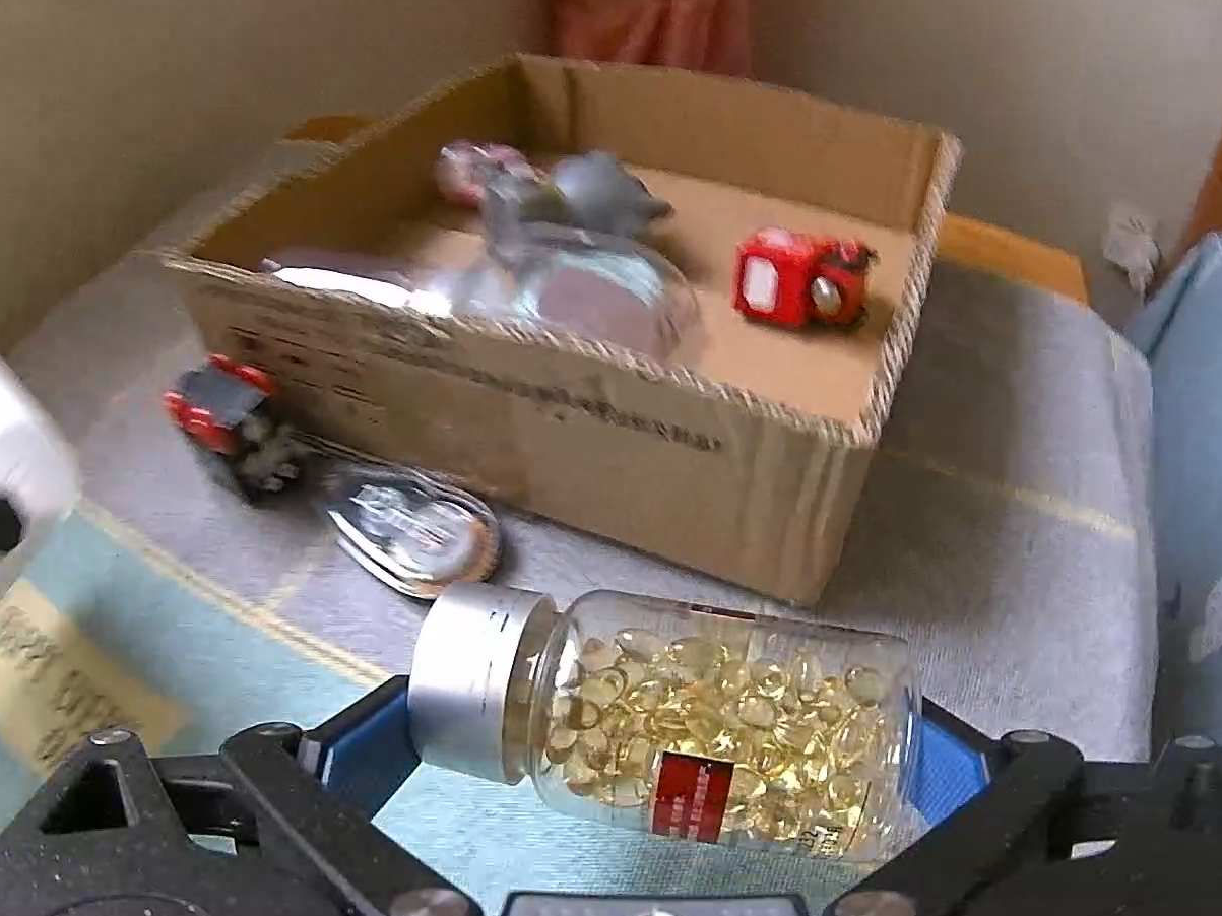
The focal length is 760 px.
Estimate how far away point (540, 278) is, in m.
0.230
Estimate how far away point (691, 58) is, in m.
0.785
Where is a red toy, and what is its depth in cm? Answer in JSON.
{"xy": [796, 286], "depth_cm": 27.5}
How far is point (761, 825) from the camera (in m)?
0.114
